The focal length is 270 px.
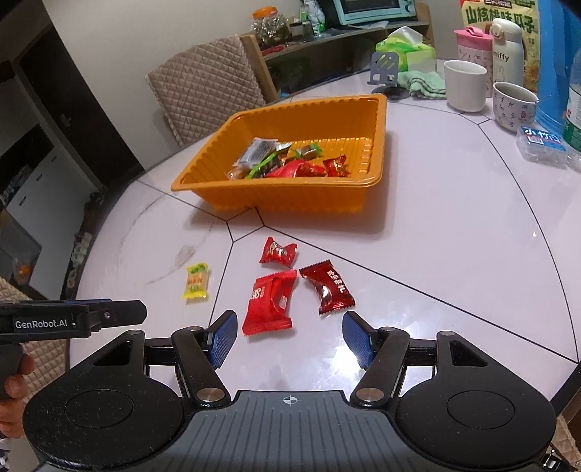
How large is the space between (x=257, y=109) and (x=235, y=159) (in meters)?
0.100

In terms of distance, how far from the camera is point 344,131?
395 millimetres

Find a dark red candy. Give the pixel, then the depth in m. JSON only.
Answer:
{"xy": [326, 286], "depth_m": 0.247}

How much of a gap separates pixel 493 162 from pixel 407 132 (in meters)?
0.147

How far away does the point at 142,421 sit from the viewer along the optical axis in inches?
1.68

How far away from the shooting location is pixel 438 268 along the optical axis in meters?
0.235

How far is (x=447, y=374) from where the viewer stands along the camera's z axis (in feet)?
0.194

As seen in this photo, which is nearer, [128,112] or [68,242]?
[128,112]

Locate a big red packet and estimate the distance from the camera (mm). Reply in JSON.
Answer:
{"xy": [270, 303], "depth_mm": 239}

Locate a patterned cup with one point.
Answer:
[513, 105]

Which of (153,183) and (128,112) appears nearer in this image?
(153,183)

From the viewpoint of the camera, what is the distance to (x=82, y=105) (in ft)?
6.117

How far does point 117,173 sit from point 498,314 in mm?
3340

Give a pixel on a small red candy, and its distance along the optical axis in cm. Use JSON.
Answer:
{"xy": [277, 251], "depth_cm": 28.1}

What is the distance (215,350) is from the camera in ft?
0.305

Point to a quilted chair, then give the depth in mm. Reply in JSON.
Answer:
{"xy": [206, 90], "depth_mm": 974}

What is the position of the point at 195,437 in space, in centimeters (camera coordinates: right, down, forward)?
(-1.9, 3.7, 4.2)

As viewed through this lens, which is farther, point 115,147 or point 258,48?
point 115,147

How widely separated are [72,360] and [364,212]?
0.487m

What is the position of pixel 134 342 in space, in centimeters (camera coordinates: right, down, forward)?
(-5.2, 3.0, 7.5)

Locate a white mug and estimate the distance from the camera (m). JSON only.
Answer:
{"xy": [464, 85], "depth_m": 0.325}

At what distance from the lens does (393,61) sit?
40.5 centimetres

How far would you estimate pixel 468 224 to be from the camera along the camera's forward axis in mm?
250
